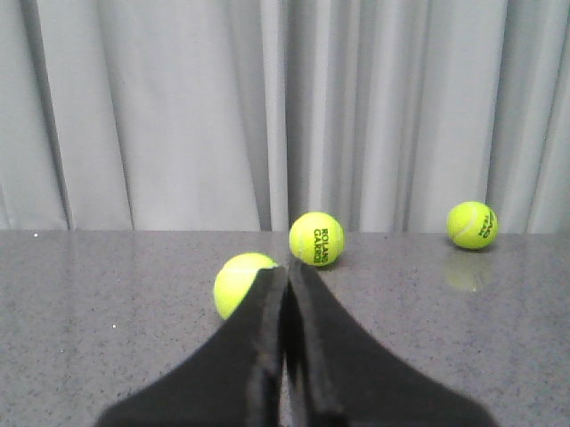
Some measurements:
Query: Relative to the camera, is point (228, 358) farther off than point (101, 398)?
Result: no
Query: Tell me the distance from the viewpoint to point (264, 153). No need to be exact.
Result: That's 26 in.
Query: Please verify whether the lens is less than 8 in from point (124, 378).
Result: no
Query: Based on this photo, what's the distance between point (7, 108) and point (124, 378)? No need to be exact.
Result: Roughly 19 in in a straight line.
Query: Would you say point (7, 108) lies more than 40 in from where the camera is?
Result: no
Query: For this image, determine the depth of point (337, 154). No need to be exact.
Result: Its depth is about 26 in.
